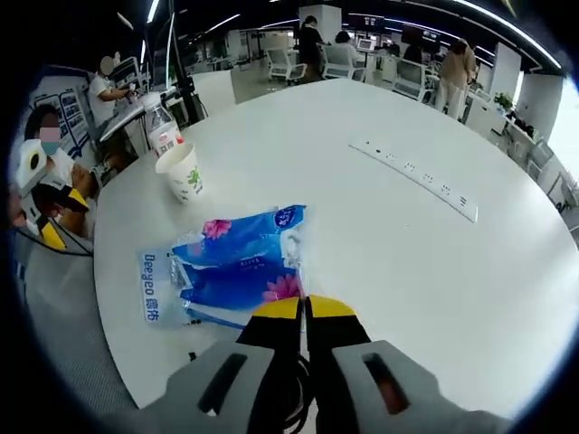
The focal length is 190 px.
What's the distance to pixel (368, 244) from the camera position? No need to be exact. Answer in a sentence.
Along the camera's viewing axis, pixel (368, 244) is 0.22 m out.
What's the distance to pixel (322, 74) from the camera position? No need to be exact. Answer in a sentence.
Along the camera's viewing axis, pixel (322, 74) is 2.48 m out.
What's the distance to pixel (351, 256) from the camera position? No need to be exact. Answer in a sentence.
Along the camera's viewing axis, pixel (351, 256) is 0.21 m out.
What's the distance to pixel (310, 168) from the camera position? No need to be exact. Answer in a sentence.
Along the camera's viewing axis, pixel (310, 168) is 0.31 m out.
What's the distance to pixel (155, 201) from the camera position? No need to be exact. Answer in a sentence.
Along the camera's viewing axis, pixel (155, 201) is 0.29 m out.
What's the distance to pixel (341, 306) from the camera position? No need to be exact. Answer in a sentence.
Along the camera's viewing axis, pixel (341, 306) is 0.09 m out.
